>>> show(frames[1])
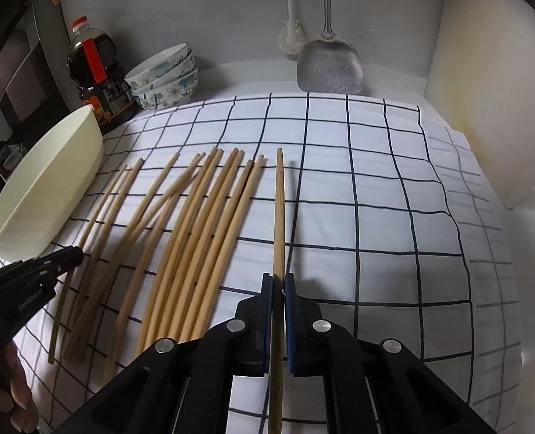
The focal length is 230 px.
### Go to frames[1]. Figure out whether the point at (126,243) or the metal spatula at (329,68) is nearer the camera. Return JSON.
{"result": "point at (126,243)"}

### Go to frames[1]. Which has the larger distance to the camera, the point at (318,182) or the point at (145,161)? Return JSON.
{"result": "point at (145,161)"}

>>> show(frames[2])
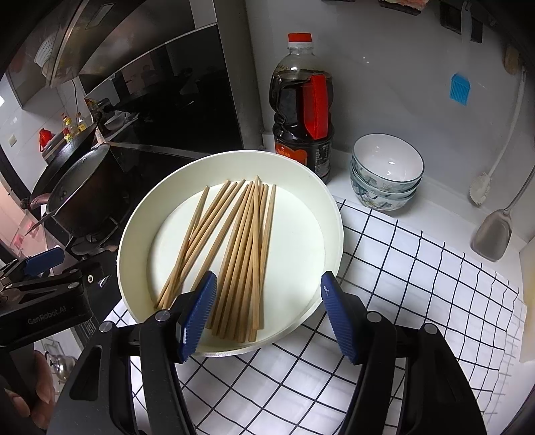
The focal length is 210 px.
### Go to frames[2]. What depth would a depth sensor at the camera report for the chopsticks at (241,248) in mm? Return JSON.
{"result_mm": 268}

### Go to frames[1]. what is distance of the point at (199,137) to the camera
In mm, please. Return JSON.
{"result_mm": 254}

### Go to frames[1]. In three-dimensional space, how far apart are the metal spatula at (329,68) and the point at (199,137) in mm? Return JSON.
{"result_mm": 192}

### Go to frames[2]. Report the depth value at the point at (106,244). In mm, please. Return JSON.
{"result_mm": 293}

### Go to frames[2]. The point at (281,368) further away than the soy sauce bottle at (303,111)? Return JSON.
{"result": false}

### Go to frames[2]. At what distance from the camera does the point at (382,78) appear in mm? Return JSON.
{"result_mm": 220}

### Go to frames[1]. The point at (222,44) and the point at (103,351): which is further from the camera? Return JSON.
{"result": "point at (222,44)"}

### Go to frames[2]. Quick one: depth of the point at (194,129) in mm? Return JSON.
{"result_mm": 404}

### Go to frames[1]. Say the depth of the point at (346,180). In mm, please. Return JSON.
{"result_mm": 188}

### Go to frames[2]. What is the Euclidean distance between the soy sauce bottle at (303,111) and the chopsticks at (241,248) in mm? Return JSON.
{"result_mm": 210}

